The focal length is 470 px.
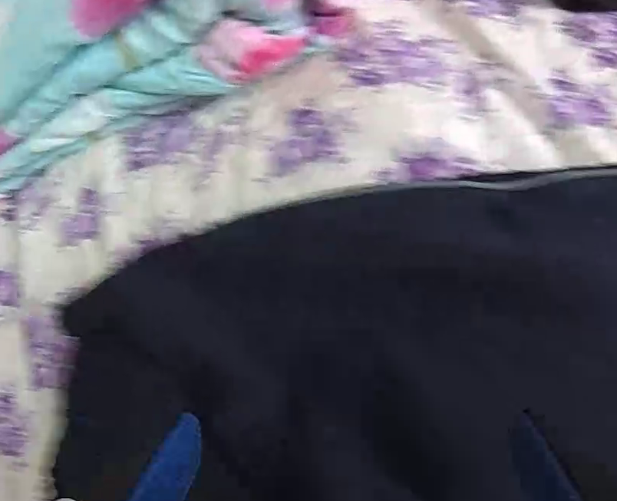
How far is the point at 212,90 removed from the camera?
27.6 centimetres

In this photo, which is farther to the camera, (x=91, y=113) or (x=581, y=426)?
(x=91, y=113)

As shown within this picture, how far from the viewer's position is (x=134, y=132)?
1.020ft

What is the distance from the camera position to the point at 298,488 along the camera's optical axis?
16.2 centimetres

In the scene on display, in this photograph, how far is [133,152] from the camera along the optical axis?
302 millimetres

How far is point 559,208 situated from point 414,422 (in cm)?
11.1

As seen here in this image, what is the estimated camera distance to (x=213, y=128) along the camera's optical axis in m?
0.28

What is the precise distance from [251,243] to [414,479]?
11.3 cm

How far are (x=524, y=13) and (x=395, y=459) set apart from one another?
279 millimetres

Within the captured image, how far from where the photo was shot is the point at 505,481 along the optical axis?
143 mm

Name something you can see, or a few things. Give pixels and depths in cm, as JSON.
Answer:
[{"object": "pants", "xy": [515, 340], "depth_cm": 16.5}]

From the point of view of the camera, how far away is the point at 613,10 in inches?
9.38

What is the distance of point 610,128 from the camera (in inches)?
8.35

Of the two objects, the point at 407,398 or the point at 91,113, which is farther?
the point at 91,113

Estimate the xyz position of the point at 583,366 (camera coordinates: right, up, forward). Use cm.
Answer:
(10.6, -4.3, 15.5)

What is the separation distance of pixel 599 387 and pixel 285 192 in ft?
0.57

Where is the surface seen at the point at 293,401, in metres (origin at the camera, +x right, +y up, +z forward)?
(-0.006, -0.058, 0.174)

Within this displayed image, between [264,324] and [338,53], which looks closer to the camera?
[264,324]
